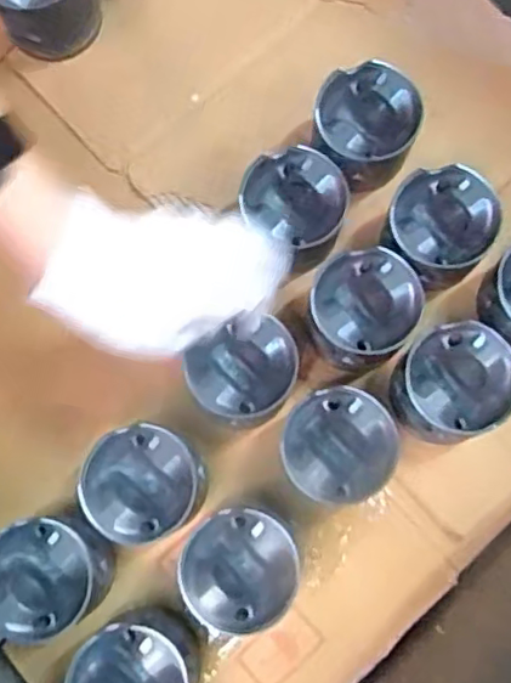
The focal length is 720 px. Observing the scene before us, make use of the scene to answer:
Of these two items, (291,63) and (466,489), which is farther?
(291,63)

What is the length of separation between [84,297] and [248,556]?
0.859ft

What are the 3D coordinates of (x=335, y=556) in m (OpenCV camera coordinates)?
(0.066, 0.176, 0.592)

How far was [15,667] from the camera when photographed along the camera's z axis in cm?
59.0

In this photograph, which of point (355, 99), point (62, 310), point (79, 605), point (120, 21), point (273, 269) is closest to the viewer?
point (62, 310)

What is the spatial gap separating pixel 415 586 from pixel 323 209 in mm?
318

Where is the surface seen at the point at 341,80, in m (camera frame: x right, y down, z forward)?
(0.073, -0.220, 0.607)

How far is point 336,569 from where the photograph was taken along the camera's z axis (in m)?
0.591

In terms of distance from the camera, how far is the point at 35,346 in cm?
64.8

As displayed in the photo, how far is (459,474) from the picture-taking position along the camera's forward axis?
597 mm

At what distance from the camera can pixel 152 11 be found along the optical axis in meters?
0.682

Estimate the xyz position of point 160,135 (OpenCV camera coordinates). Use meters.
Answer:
(-0.089, -0.194, 0.676)

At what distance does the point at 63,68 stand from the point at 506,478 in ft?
1.761

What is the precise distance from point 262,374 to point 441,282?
0.566ft

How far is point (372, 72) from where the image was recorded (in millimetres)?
606

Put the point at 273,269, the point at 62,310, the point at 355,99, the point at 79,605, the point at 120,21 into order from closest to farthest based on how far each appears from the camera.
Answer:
the point at 62,310
the point at 273,269
the point at 79,605
the point at 355,99
the point at 120,21

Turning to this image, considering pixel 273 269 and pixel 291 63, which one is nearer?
pixel 273 269

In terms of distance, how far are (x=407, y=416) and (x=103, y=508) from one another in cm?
24.3

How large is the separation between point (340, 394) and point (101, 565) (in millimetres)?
229

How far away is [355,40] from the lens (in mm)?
679

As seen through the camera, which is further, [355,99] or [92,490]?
[355,99]

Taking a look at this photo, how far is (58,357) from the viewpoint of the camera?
2.123 ft

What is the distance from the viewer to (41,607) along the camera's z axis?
1.799 ft
